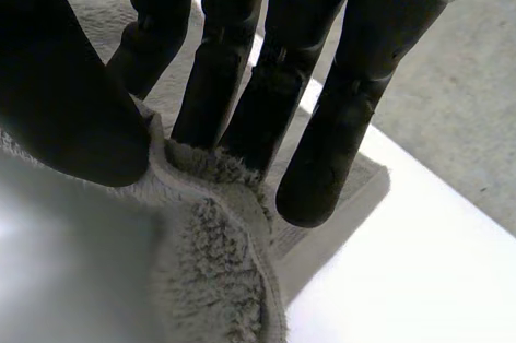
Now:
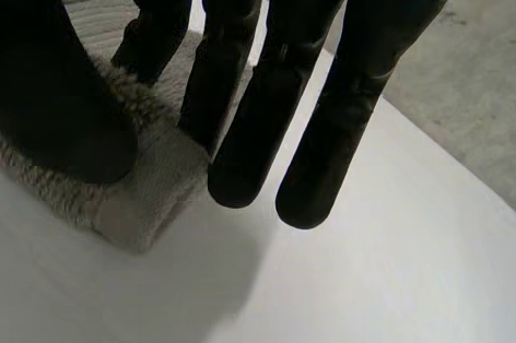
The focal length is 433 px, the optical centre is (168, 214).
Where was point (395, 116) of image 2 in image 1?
[507, 243]
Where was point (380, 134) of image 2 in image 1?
[493, 272]
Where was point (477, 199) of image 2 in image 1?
out of view
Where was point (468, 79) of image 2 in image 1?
out of view
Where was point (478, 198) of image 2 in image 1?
out of view
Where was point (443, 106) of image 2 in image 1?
out of view
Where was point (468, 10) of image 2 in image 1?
out of view
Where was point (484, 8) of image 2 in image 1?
out of view
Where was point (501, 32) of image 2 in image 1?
out of view
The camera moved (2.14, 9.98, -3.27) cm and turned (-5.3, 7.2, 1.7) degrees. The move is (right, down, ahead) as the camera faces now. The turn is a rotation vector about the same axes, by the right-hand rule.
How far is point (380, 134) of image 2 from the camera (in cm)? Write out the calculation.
In image 1: (493, 272)
Lens distortion: small
Without the rotation = (493, 272) rotated by (5.3, -7.2, -1.7) degrees = (414, 221)
Parallax in y = 221 - 134 = 87 px
Pixels from centre = 221 - 214 = 7 px
Depth = (focal length * move down - pixels from centre * move ahead) / parallax = (433 * 9.98 - 7 * (-3.27)) / 87 = (4321.34 - (-22.89)) / 87 = 4344.23 / 87 = 49.9 cm
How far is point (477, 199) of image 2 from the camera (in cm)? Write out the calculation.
In image 1: out of view, so can't triangulate
Depth ~ 51.1 cm
